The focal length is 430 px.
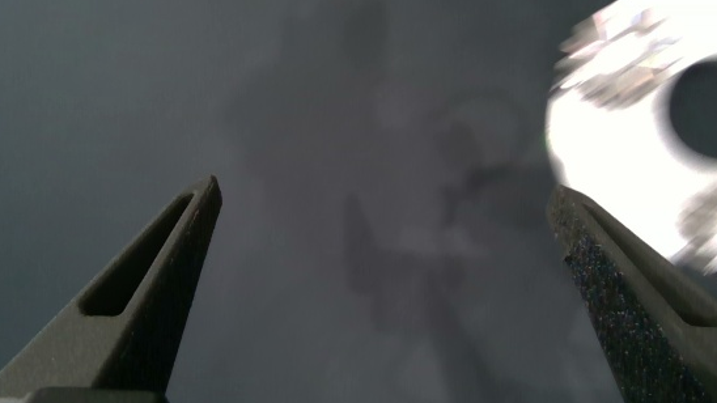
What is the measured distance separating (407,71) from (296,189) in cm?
9.9

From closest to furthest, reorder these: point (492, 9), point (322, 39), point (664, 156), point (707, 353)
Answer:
point (707, 353) < point (664, 156) < point (492, 9) < point (322, 39)

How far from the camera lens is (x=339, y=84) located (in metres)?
0.260

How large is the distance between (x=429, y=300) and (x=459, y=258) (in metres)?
0.031

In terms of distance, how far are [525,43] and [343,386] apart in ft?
0.759

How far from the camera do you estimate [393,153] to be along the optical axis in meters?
0.255

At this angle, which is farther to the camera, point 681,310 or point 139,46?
point 139,46

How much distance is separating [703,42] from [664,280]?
0.184 metres

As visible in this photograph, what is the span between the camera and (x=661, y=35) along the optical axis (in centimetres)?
21.3

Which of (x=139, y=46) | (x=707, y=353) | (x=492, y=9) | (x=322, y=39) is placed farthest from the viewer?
(x=139, y=46)

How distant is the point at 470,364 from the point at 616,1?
0.211m

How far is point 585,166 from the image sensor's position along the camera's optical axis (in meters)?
0.223

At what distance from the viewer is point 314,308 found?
0.273m

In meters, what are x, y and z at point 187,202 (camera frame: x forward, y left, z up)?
(0.110, 0.045, 0.000)

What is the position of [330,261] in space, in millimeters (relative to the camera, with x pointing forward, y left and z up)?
(269, 18, -38)

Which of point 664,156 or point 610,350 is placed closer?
point 610,350

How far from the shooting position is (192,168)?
0.950 feet

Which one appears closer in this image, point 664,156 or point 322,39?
point 664,156

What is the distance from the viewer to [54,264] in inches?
12.90

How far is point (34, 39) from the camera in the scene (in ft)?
1.065

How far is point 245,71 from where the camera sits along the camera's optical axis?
0.276m

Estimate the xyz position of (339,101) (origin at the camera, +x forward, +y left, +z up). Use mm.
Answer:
(261, 12, 61)

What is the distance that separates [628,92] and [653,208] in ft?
0.198
